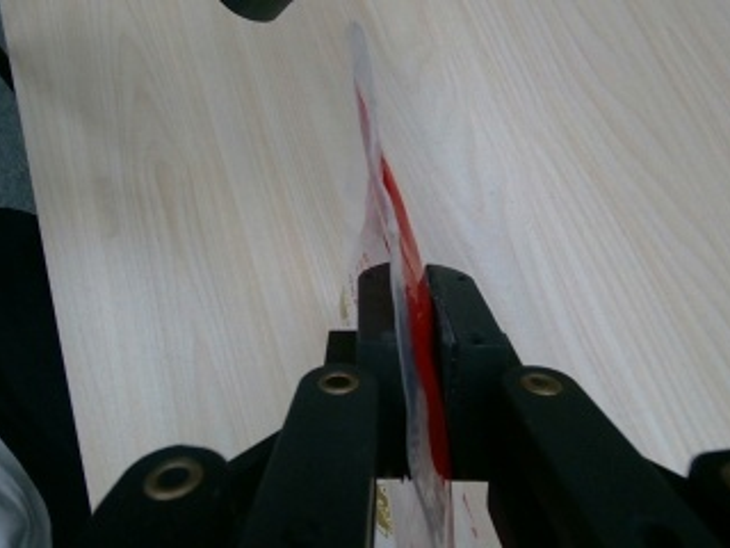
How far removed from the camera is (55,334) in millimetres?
331

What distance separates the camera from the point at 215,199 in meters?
0.284

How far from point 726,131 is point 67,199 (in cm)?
40.8

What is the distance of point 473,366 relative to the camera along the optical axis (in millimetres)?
76

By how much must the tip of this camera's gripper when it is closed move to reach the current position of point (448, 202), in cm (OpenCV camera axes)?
(4.0, -4.9, 18.0)

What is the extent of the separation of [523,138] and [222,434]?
24.5 cm

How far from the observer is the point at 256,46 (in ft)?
1.026

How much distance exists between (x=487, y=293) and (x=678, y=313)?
0.113 meters

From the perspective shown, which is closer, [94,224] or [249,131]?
[94,224]

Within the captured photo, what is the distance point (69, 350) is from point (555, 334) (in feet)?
0.855

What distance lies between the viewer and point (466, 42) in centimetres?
32.4

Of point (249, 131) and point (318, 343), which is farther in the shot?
point (249, 131)

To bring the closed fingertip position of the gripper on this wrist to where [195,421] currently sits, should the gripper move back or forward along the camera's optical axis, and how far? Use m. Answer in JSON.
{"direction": "forward", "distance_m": 0.140}

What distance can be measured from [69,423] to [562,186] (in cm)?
35.4

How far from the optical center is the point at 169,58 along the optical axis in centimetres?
30.7

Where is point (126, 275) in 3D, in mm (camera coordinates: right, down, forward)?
(-129, 1, 270)

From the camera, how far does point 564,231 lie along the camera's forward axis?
0.292 metres

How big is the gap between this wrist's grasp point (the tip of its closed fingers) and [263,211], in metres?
0.189

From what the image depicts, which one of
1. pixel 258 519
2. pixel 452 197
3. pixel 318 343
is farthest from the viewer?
pixel 452 197

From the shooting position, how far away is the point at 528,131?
0.309 meters

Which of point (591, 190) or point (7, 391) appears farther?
point (7, 391)

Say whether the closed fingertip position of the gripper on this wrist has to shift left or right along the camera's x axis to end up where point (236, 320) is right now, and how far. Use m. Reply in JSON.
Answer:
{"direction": "left", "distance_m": 0.079}

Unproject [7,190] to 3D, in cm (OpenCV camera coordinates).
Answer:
(-66.2, -15.5, 91.8)

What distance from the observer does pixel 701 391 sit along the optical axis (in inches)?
10.70

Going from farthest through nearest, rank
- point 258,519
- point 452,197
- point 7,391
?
point 7,391, point 452,197, point 258,519

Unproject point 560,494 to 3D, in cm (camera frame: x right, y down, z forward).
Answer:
(2.1, 2.3, 5.2)

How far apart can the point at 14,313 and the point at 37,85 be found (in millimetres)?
149
